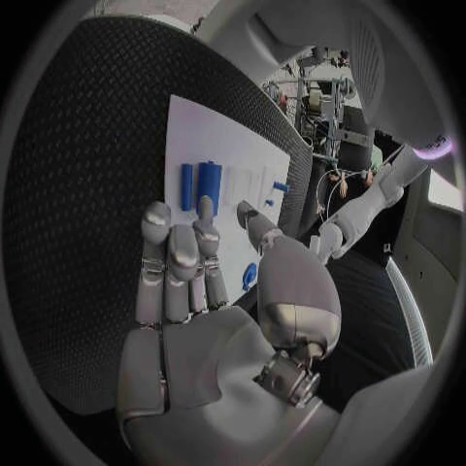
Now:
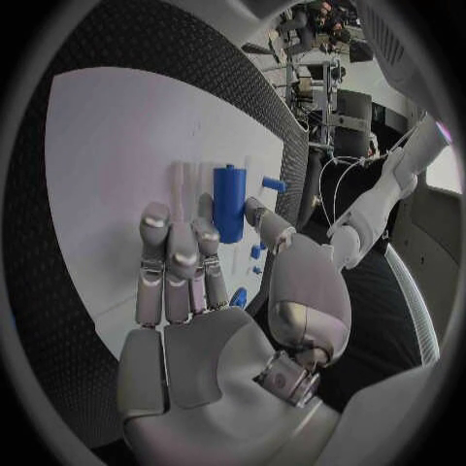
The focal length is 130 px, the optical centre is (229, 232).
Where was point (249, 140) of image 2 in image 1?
[264, 157]
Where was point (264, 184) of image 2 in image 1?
[274, 189]
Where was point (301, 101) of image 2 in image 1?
[310, 114]
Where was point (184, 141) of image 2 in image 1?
[228, 156]
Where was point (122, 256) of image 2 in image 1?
[186, 220]
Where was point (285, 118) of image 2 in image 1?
[291, 136]
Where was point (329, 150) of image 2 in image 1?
[333, 162]
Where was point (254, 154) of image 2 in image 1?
[267, 167]
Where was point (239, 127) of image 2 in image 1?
[258, 148]
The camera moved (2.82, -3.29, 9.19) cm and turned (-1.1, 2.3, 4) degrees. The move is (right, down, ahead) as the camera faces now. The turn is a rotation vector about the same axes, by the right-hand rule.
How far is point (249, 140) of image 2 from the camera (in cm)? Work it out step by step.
Match in image 1: (264, 157)
Lens distortion: too large to triangulate
Depth by eye ≈ 18.9 cm
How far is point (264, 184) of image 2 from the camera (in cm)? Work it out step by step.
Match in image 1: (274, 189)
Lens distortion: too large to triangulate
Depth by eye ≈ 23.8 cm
